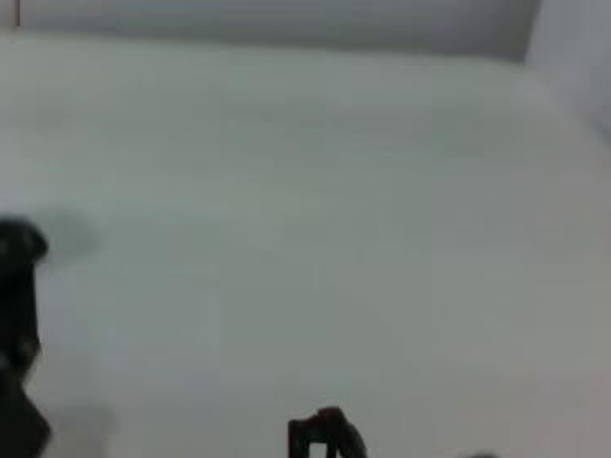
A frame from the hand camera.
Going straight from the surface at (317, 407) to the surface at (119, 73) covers 34.2 cm.
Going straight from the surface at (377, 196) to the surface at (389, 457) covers 21.6 cm.
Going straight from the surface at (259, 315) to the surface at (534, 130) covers 33.5 cm.
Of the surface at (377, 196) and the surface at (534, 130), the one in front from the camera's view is the surface at (377, 196).
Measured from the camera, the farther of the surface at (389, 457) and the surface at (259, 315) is the surface at (259, 315).
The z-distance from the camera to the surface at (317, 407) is 41.1 cm.
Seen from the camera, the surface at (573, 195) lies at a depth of 63.4 cm.
